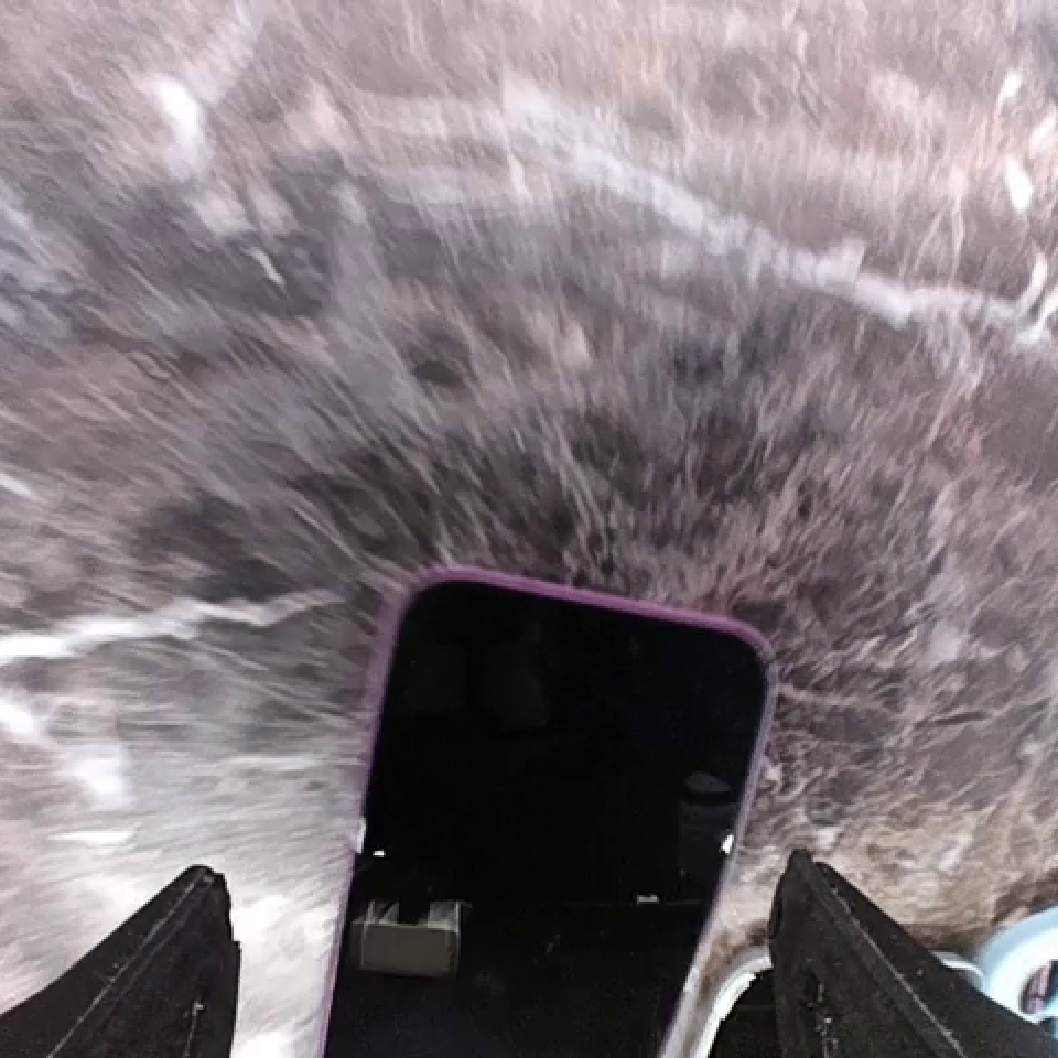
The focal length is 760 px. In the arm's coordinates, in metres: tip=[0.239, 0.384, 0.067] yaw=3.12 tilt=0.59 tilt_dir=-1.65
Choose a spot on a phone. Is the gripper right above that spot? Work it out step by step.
Phone: pixel (571, 739)
Where the gripper would land: (500, 842)
Offset right in the image ≈ 0.014 m
Offset up in the image ≈ 0.020 m
Image right, in the arm's axes = (cos(yaw), sin(yaw)) = (cos(3.12), sin(3.12)) = (-1.000, 0.022)
Image up, in the arm's axes = (-sin(yaw), cos(yaw)) = (-0.022, -1.000)
Move = offset right * image right + offset up * image up = 0.014 * (-1.000, 0.022) + 0.020 * (-0.022, -1.000) = (-0.014, -0.020) m
Goal = tip + move = (0.239, 0.384) + (-0.014, -0.020) = (0.225, 0.364) m
Distance to move = sqrt((-0.014)^2 + (-0.020)^2) = 0.024 m
Lined up (within 0.02 m)? 0.024 >= 0.02, so no
